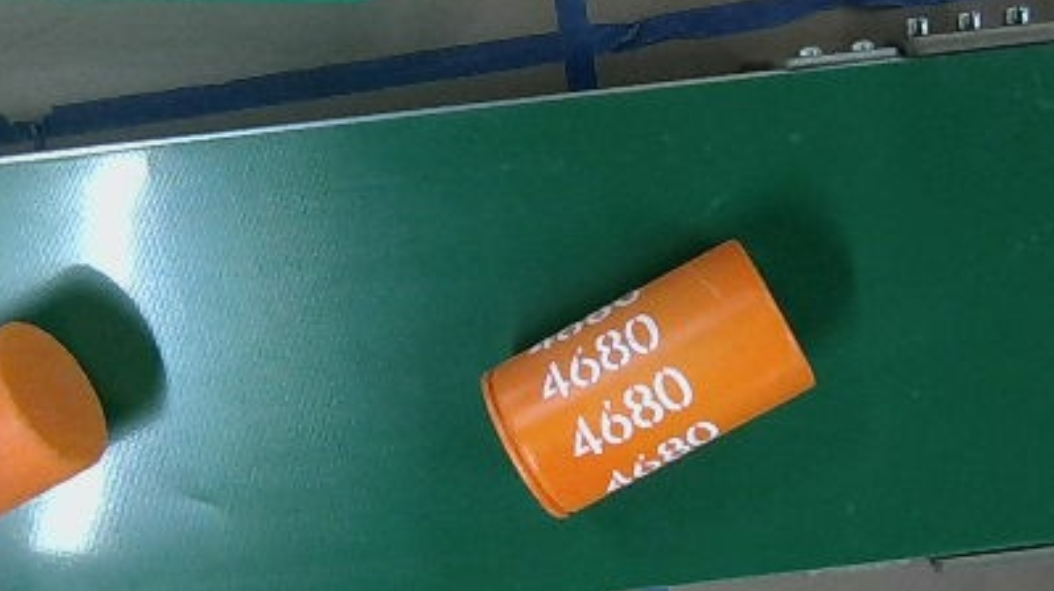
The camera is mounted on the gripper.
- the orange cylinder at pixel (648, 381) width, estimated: 5 cm
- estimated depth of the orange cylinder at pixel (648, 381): 33 cm
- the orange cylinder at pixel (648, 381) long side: 8 cm
